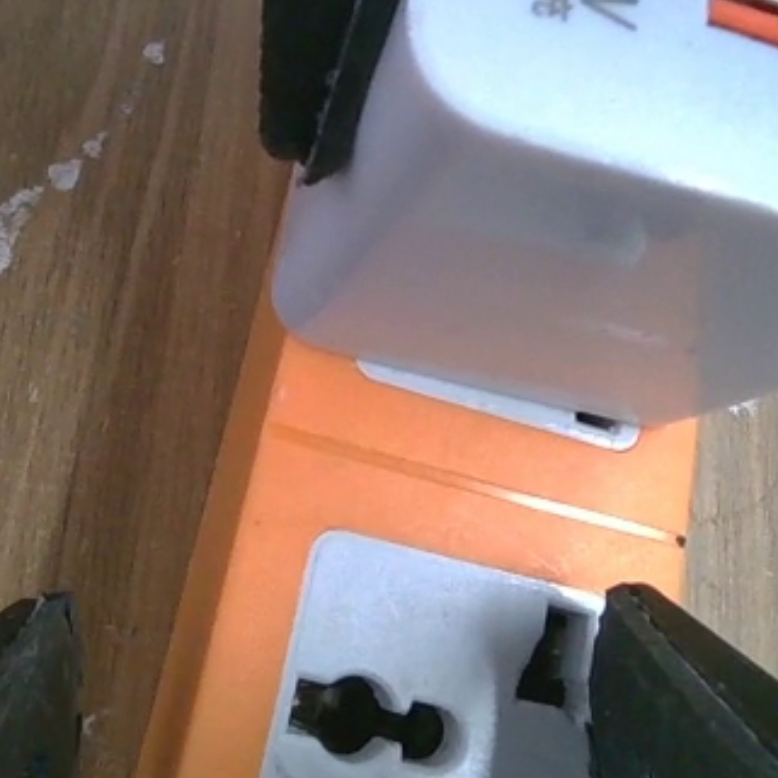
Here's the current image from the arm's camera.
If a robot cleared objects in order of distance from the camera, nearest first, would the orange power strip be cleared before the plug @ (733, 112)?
No.
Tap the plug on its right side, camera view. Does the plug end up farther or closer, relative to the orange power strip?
Closer.
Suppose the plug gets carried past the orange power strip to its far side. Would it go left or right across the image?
Left.
